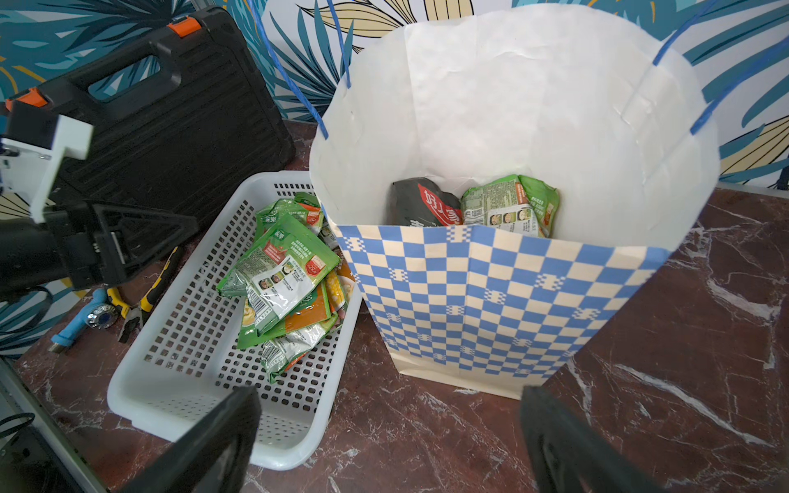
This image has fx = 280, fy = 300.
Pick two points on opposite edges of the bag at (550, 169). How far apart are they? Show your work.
Real size ≈ 23.4 cm
Opposite edges: (349, 264), (703, 97)
Size in the image = sqrt((703 - 349)^2 + (264 - 97)^2) = 391 px
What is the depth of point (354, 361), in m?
0.39
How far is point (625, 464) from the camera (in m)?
0.06
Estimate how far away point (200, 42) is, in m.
0.43
